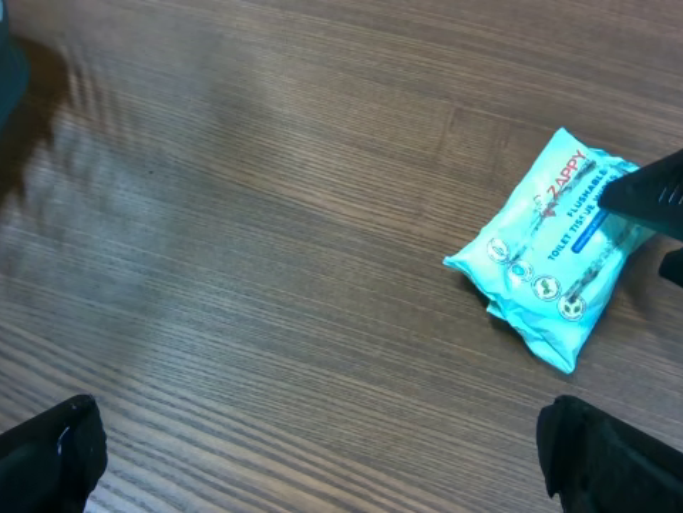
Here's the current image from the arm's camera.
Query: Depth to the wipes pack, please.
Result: 24.1cm
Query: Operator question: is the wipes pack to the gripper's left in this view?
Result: no
